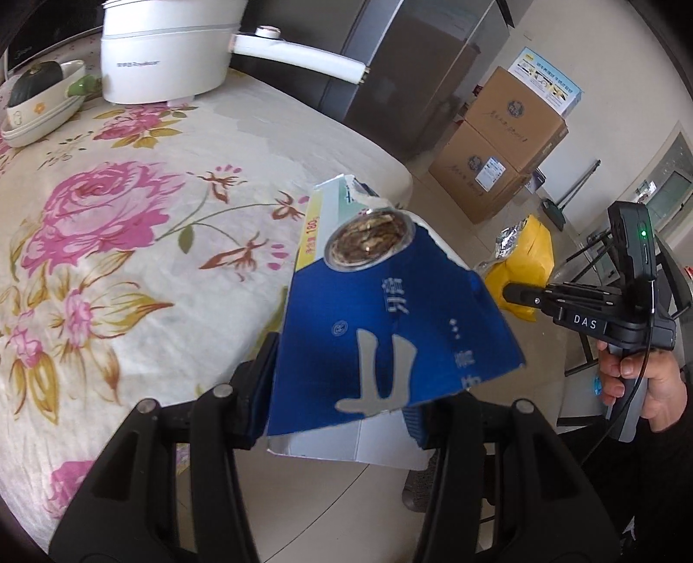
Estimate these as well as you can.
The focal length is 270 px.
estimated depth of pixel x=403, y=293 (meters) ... 0.079
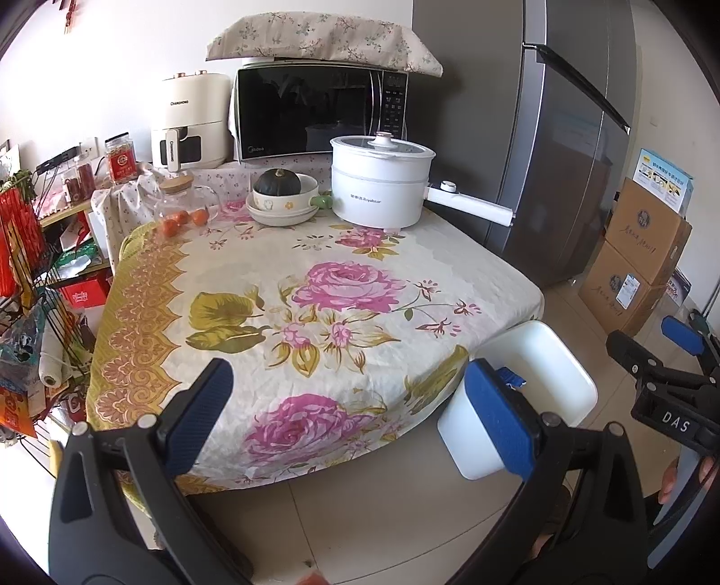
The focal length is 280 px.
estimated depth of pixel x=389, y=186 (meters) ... 0.516
